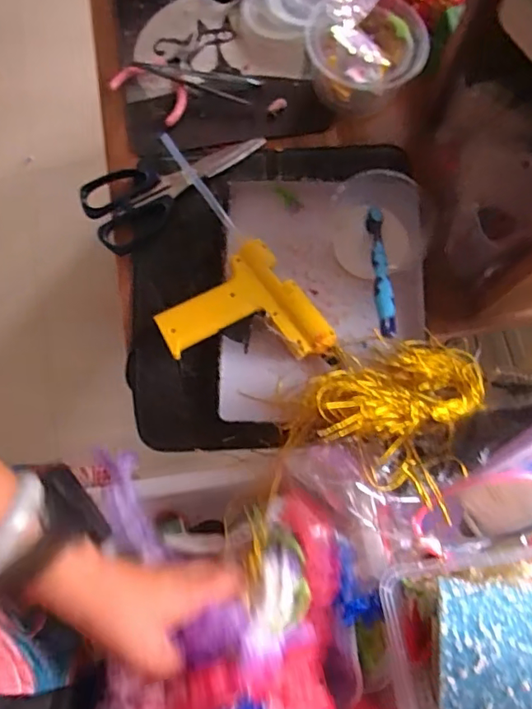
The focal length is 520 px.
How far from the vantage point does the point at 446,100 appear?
1.582 feet

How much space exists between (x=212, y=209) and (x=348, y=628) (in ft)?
1.244

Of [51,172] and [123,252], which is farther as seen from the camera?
[51,172]

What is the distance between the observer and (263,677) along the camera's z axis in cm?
33.3

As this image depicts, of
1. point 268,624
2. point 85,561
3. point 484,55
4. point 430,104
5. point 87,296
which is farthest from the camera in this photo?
point 87,296

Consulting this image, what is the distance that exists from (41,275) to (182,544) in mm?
1098

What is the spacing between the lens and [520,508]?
1.531 feet

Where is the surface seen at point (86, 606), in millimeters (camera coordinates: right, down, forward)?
(-112, 157, 323)

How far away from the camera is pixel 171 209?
20.09 inches

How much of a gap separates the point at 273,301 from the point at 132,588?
24.8 centimetres

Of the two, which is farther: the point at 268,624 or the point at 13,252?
the point at 13,252

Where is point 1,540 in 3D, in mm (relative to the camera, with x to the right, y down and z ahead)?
(-161, 113, 314)

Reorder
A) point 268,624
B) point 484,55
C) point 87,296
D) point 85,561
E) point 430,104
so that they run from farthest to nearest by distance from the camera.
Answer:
point 87,296, point 430,104, point 484,55, point 268,624, point 85,561

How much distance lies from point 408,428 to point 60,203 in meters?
1.308

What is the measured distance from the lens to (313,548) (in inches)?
16.09

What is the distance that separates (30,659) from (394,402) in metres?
0.312

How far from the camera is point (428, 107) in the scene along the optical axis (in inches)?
19.53

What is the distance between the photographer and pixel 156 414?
0.472 metres

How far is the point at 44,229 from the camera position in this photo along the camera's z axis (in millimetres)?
1400

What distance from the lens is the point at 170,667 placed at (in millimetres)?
346

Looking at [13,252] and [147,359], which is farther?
[13,252]

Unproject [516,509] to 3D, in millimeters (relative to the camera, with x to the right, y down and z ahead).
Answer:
(227, 140, 468)

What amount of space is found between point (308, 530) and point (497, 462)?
0.506 ft
